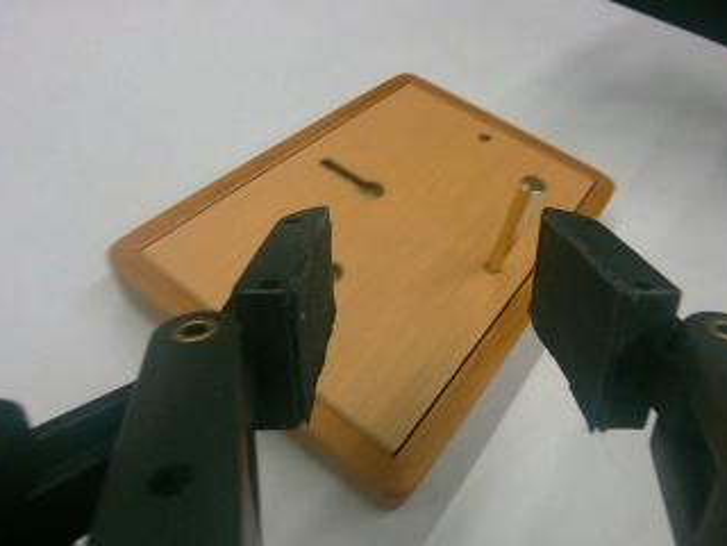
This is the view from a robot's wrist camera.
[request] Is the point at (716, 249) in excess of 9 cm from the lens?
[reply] Yes
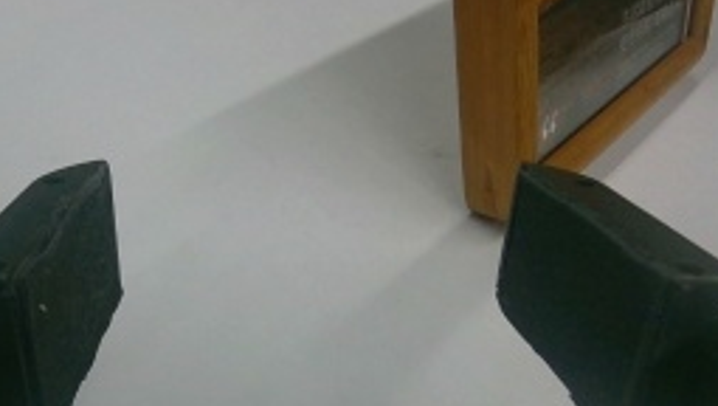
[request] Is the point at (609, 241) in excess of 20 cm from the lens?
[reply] No
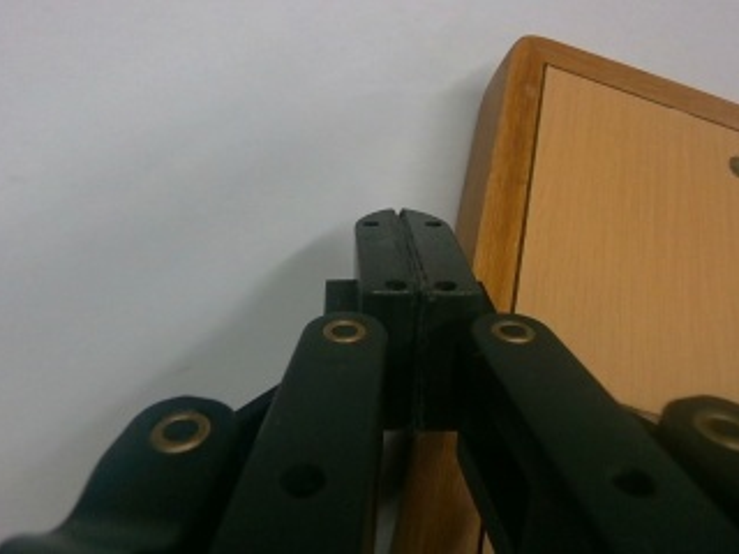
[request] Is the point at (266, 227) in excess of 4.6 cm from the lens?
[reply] Yes
